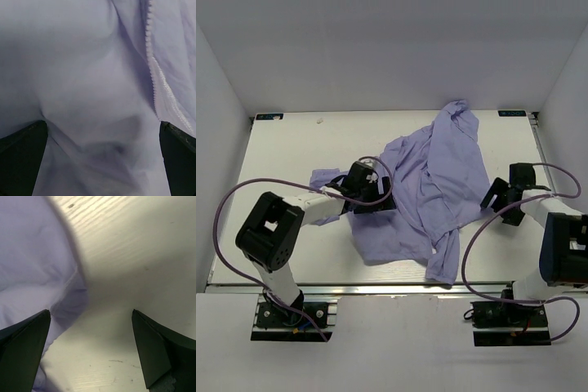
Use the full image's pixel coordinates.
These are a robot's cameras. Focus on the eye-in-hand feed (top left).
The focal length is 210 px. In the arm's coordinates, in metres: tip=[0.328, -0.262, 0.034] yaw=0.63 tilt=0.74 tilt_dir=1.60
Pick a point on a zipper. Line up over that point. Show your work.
Zipper: pixel (155, 79)
Spot straight below the gripper: (98, 123)
Gap right in the picture ≈ 0.047 m
Gap up in the picture ≈ 0.030 m
Picture right, in the arm's axes = (cos(yaw), sin(yaw)) = (cos(0.63), sin(0.63)) = (0.808, 0.589)
Picture up, in the arm's axes = (-sin(yaw), cos(yaw)) = (-0.589, 0.808)
Move = gap right × picture right + gap up × picture up = 0.047 × (0.808, 0.589) + 0.030 × (-0.589, 0.808) = (0.020, 0.052) m
New position = tip + move = (0.328, -0.262) + (0.020, 0.052) = (0.348, -0.210) m
Distance to move = √(0.020² + 0.052²) = 0.056 m
Already lined up (within 0.02 m)? 0.056 ≥ 0.02, so no
